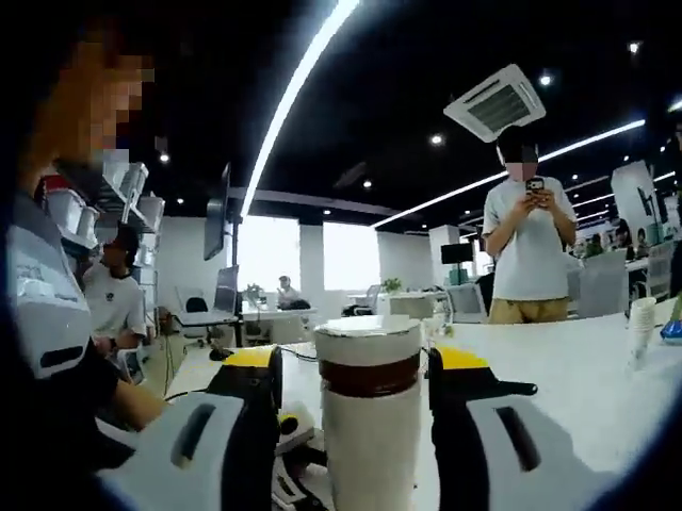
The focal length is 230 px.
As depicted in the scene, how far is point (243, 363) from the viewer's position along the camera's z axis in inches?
3.24

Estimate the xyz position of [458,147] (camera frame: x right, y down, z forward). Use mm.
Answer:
(1634, -1549, 2896)

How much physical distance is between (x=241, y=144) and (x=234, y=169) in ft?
2.044

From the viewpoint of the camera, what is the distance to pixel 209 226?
1031 millimetres

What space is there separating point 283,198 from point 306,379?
396.8 centimetres

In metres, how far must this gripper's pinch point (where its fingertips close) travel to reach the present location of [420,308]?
3.607

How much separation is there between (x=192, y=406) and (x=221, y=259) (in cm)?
436.2

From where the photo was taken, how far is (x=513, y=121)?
1.737 m

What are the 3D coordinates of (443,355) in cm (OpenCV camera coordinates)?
(4.4, 5.1, 9.2)

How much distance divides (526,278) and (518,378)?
0.730 m

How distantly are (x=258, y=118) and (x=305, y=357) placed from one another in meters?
2.621

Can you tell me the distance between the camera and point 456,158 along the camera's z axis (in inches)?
124.06

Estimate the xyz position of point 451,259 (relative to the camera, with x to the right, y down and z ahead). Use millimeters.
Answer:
(1761, 184, 3696)

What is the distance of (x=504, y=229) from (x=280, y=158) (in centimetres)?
314.7

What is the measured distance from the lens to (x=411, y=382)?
0.338ft

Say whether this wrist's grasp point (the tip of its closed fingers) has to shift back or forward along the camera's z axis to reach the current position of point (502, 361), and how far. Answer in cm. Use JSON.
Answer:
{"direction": "forward", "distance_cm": 31.5}

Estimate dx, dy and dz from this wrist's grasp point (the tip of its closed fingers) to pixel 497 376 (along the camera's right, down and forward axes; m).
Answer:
(0.320, 0.235, 0.242)

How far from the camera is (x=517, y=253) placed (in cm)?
88.6

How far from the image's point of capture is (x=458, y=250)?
11.878ft

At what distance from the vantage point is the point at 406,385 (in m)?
0.100

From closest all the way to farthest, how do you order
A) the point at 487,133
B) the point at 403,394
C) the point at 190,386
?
1. the point at 403,394
2. the point at 190,386
3. the point at 487,133

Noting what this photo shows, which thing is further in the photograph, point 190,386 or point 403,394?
point 190,386

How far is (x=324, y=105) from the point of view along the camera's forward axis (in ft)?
7.239

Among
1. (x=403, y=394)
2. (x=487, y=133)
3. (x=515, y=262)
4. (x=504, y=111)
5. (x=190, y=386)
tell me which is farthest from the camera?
(x=487, y=133)

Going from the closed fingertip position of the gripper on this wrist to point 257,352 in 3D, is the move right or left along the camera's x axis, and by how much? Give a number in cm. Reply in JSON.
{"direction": "left", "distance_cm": 5.7}

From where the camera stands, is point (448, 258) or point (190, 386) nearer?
point (190, 386)

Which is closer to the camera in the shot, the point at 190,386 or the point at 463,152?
the point at 190,386
